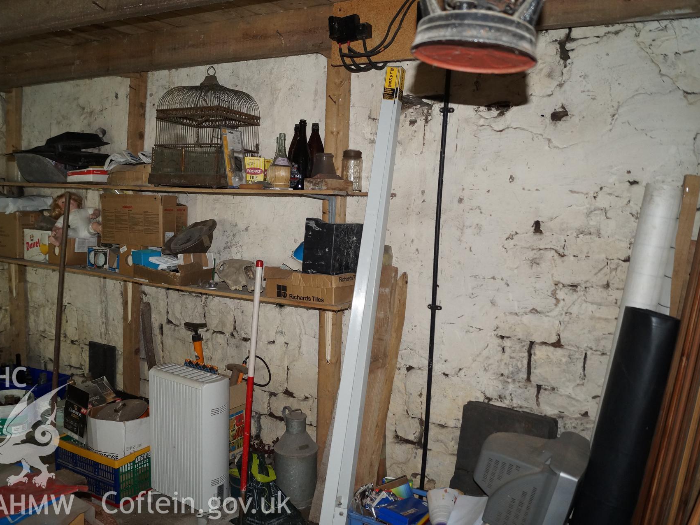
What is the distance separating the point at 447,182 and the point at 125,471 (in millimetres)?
2269

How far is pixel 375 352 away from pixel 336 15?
1630mm

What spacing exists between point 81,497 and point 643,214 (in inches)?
120

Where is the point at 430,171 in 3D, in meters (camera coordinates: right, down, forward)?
(0.39, -0.44, 2.43)

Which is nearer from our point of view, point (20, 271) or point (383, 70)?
point (383, 70)

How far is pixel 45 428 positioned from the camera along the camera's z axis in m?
3.11

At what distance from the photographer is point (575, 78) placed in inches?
83.5

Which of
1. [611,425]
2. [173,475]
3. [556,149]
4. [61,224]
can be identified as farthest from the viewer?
[61,224]

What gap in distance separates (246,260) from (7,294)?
254 centimetres

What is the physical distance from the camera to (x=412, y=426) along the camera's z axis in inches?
101

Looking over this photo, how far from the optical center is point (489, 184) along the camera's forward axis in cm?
231

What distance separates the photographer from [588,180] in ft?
6.95

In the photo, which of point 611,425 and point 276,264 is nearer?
point 611,425

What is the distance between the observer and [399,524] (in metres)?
2.11

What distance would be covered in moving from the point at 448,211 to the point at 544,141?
0.52 m

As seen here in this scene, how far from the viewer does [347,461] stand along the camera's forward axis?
2.17m

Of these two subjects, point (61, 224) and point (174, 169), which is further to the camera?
point (61, 224)

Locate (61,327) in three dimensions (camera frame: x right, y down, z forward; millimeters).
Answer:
(-2083, 467, 3624)

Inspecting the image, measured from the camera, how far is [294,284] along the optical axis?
2.45m

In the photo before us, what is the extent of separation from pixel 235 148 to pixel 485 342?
1607 millimetres

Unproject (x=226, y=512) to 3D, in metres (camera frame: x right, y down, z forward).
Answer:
(-0.65, 1.31, 2.65)

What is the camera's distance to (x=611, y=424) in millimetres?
1821

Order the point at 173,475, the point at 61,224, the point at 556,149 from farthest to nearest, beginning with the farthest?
1. the point at 61,224
2. the point at 173,475
3. the point at 556,149
